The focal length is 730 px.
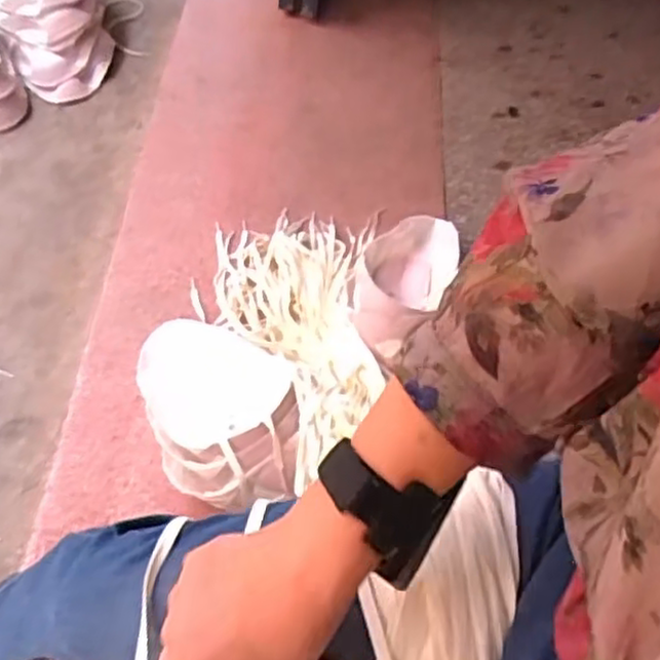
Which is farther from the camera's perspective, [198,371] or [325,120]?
[325,120]

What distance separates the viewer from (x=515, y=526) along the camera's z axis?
442 mm

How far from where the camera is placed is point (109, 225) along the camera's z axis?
3.736ft

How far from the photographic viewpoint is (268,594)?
0.341m

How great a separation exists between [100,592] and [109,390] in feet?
1.911

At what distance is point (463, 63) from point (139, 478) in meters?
1.018

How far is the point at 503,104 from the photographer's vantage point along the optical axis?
4.590 ft

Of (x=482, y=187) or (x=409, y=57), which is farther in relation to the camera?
(x=409, y=57)

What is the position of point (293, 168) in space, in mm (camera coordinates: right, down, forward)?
(-62, -281, 1245)

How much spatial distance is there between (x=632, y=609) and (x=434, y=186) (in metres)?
1.035

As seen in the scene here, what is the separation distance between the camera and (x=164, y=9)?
58.88 inches

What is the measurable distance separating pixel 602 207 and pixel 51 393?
2.772 ft

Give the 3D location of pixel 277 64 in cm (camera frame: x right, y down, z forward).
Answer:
(-9.7, -50.4, 135.2)

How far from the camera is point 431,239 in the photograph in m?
1.098

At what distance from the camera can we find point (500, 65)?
1457 millimetres

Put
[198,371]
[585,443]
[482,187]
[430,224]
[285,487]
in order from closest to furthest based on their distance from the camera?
[585,443]
[285,487]
[198,371]
[430,224]
[482,187]

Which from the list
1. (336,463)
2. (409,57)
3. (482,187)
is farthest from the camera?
(409,57)

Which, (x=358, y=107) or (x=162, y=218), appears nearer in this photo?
(x=162, y=218)

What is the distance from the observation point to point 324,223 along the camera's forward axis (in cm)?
116.1

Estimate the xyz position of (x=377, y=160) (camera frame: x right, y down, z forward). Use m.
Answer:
(0.083, -0.295, 1.239)

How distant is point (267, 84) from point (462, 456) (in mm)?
1147

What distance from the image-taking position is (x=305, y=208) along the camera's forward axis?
3.884ft

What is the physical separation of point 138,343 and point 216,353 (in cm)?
17.3
